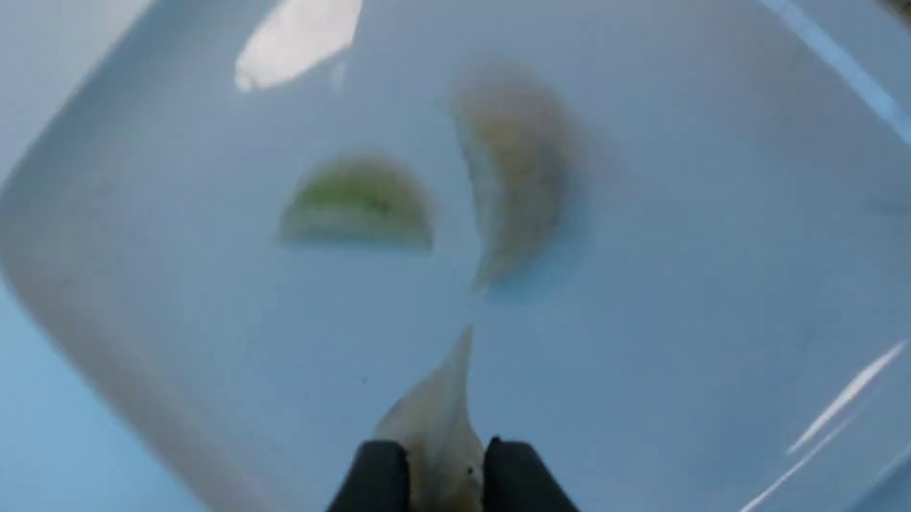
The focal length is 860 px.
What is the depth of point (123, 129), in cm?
29.4
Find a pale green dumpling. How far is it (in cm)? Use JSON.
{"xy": [357, 203], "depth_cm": 27.4}
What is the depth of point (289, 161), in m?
0.281
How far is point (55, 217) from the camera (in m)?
0.298
